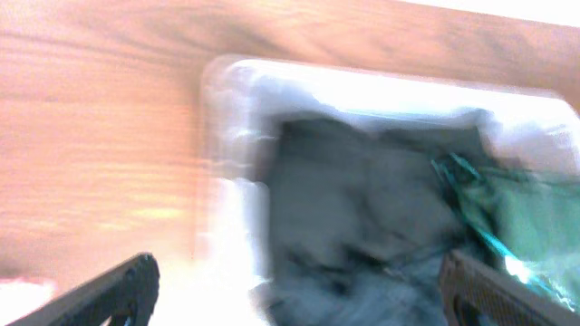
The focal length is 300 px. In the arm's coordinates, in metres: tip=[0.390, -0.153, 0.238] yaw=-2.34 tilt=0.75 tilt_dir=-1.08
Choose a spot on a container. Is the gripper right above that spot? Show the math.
Container: pixel (260, 91)
Spot straight below the gripper: (229, 246)
Offset right in the image ≈ 0.010 m
Offset up in the image ≈ 0.133 m
Image right, in the arm's axes = (cos(yaw), sin(yaw)) = (cos(-2.34), sin(-2.34)) = (-0.696, -0.718)
Image up, in the arm's axes = (-sin(yaw), cos(yaw)) = (0.718, -0.696)
Move = offset right × image right + offset up × image up = 0.010 × (-0.696, -0.718) + 0.133 × (0.718, -0.696) = (0.089, -0.100) m
Target = tip + move = (0.390, -0.153) + (0.089, -0.100) = (0.479, -0.253) m
Distance to move = √(0.089² + (-0.100)²) = 0.134 m
Lined up (within 0.02 m)? 0.134 ≥ 0.02, so no
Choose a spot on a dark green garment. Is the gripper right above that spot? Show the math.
Dark green garment: pixel (518, 203)
Spot straight below the gripper: (229, 246)
Offset right in the image ≈ 0.255 m
Offset up in the image ≈ 0.043 m
Image right, in the arm's axes = (cos(yaw), sin(yaw)) = (cos(-2.34), sin(-2.34)) = (-0.696, -0.718)
Image up, in the arm's axes = (-sin(yaw), cos(yaw)) = (0.718, -0.696)
Move = offset right × image right + offset up × image up = 0.255 × (-0.696, -0.718) + 0.043 × (0.718, -0.696) = (-0.147, -0.213) m
Target = tip + move = (0.390, -0.153) + (-0.147, -0.213) = (0.243, -0.366) m
Distance to move = √((-0.147)² + (-0.213)²) = 0.259 m
Lined up (within 0.02 m)? 0.259 ≥ 0.02, so no
